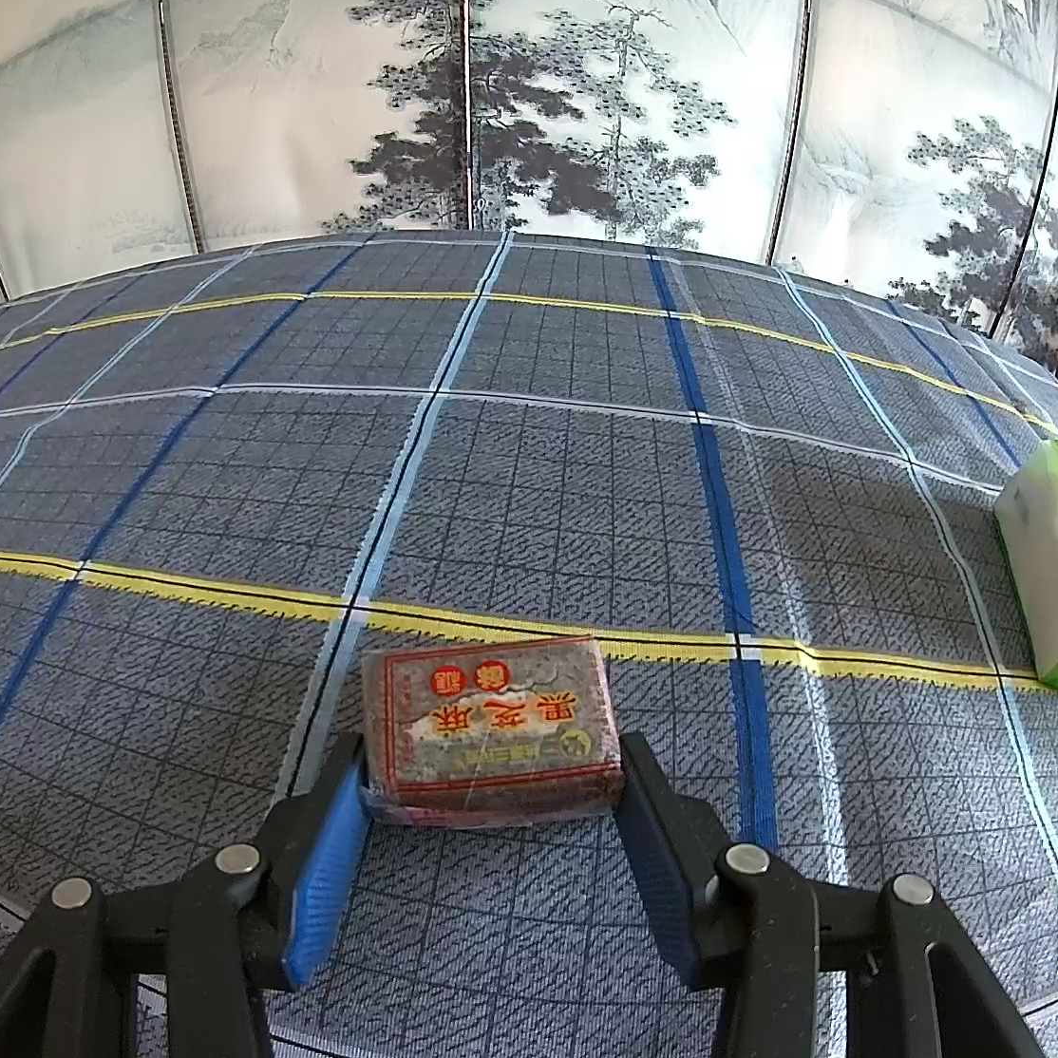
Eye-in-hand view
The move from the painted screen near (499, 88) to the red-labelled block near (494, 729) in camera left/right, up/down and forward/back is 0.6 inches left, 28.2 inches down and 18.6 inches back.
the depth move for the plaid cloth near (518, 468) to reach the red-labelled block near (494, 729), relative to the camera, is closer
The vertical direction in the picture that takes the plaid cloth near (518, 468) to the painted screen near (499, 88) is up.
